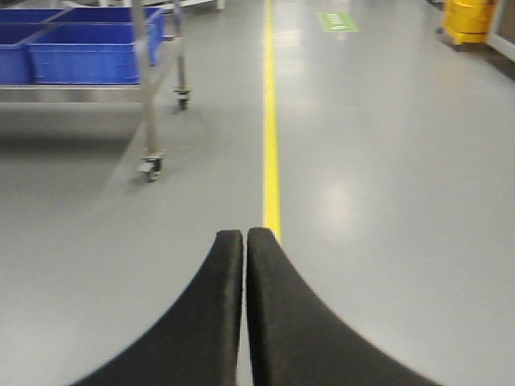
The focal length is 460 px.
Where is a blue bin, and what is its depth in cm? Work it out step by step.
Pixel: (88, 54)
Edges: (31, 54), (135, 54)
Apparent size = 135 − 31 = 104 px
Real size ≈ 41.3 cm
Distance from the camera = focal length × real size / apparent size = 460 × 41.3 / 104 = 182.7 cm
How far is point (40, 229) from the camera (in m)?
1.63
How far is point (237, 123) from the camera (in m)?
2.39
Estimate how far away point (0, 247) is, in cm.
155.3
